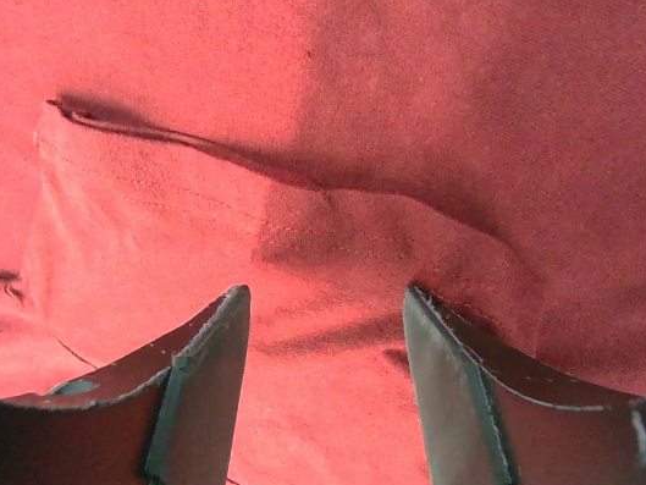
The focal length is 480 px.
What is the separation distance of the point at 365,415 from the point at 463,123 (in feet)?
0.373

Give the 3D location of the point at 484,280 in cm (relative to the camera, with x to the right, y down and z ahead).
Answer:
(4.6, 1.1, 13.6)

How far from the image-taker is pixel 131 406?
64 millimetres

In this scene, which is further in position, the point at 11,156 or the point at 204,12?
the point at 11,156

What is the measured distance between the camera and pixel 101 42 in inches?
5.92

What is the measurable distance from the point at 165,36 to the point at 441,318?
11.3 cm

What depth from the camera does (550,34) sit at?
10.7 centimetres

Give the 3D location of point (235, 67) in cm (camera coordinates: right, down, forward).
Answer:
(-2.5, -5.1, 13.8)

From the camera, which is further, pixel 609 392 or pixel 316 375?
pixel 316 375

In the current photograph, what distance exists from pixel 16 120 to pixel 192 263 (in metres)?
0.085

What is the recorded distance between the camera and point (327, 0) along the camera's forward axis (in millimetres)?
121

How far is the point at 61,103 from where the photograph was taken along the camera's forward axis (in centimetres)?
16.7

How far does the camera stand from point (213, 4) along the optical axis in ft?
0.434

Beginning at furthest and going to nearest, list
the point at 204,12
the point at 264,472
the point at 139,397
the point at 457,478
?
the point at 264,472 > the point at 204,12 > the point at 457,478 > the point at 139,397

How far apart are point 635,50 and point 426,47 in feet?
0.152

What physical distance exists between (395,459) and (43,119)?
183mm

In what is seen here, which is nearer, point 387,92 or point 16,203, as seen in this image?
point 387,92

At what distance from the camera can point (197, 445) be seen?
0.094 metres

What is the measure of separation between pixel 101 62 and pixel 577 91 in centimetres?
14.0

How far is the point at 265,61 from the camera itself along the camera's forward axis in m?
0.134

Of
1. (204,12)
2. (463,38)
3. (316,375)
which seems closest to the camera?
(463,38)

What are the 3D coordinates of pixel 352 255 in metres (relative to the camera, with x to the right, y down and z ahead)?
(0.009, 0.004, 0.151)

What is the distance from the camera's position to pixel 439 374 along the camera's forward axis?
10.5 centimetres
